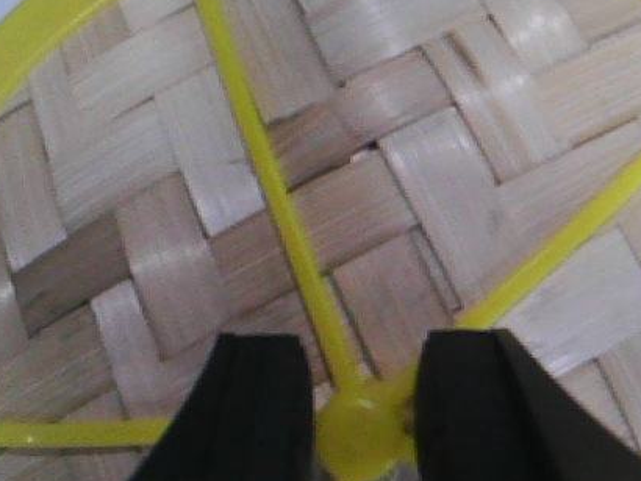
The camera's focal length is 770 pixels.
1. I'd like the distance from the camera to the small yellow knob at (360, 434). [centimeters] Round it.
12 centimeters or so.
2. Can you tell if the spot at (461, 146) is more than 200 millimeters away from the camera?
no
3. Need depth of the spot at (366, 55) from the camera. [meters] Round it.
Depth: 0.14 meters.
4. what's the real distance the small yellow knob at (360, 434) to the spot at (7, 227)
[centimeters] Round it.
It's about 7 centimeters.
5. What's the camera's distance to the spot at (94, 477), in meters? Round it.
Roughly 0.13 meters.
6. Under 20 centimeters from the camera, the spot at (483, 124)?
yes
